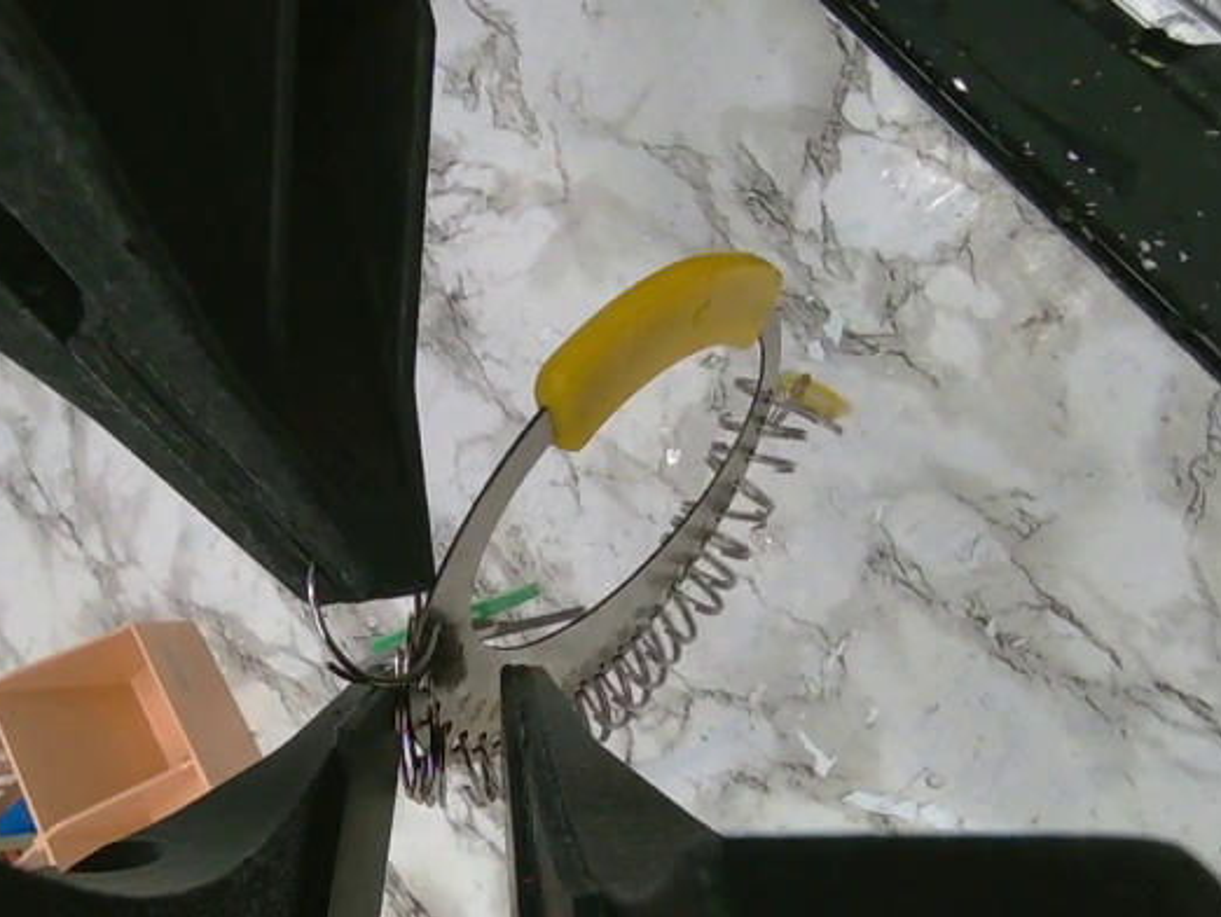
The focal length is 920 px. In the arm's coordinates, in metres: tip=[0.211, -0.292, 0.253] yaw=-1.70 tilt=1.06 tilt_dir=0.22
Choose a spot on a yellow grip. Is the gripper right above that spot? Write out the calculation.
Yellow grip: at (702, 302)
Going straight down, the gripper lands at: (453, 687)
Gap right in the picture ≈ 0.038 m
Gap up in the picture ≈ 0.062 m
Picture right, in the arm's axes = (cos(yaw), sin(yaw)) = (cos(-1.70), sin(-1.70)) = (-0.129, -0.992)
Picture up, in the arm's axes = (-sin(yaw), cos(yaw)) = (0.992, -0.129)
Move = gap right × picture right + gap up × picture up = 0.038 × (-0.129, -0.992) + 0.062 × (0.992, -0.129) = (0.057, -0.046) m
New position = tip + move = (0.211, -0.292) + (0.057, -0.046) = (0.268, -0.338) m
Length of the move = √(0.057² + (-0.046)²) = 0.073 m
Lined up (within 0.02 m)? 0.073 ≥ 0.02, so no
